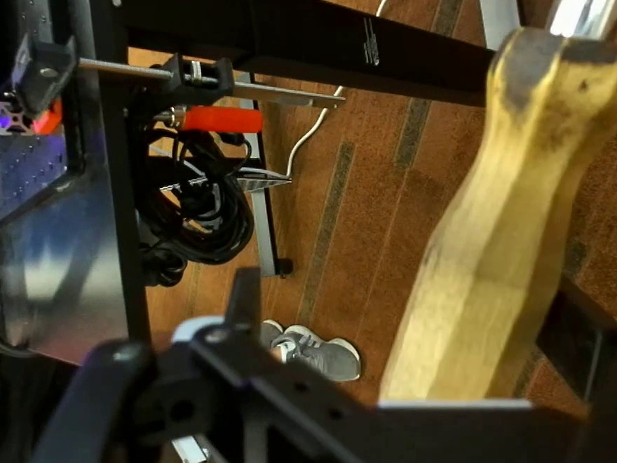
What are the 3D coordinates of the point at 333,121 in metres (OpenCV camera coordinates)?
(0.064, -0.289, 1.347)

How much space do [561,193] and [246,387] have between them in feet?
0.29

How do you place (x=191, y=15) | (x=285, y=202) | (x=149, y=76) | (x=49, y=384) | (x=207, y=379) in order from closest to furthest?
1. (x=207, y=379)
2. (x=149, y=76)
3. (x=191, y=15)
4. (x=49, y=384)
5. (x=285, y=202)

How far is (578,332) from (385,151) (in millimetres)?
1118

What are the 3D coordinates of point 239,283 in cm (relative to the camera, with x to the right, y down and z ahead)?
(-1.9, 1.4, 14.3)

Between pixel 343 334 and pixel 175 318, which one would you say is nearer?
pixel 343 334

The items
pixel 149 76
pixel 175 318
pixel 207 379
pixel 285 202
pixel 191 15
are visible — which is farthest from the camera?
pixel 175 318

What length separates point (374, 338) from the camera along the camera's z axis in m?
1.27

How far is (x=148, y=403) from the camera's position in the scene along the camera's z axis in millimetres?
108

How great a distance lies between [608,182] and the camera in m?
0.87

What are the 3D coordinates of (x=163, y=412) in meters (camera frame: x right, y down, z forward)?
(-0.032, 0.040, 0.112)

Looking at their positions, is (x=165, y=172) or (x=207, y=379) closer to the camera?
(x=207, y=379)

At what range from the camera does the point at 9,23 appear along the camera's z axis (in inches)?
16.42

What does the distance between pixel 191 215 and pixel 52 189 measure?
14.8cm

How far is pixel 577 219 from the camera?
0.91 meters

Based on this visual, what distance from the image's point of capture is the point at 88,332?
0.38 meters

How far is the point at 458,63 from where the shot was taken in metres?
0.79

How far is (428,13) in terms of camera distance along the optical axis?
1.09 meters

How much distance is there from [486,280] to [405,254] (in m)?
1.08

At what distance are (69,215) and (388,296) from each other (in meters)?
0.94

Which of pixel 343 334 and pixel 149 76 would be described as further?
pixel 343 334

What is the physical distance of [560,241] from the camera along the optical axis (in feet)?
0.43

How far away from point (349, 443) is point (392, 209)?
1.16 metres
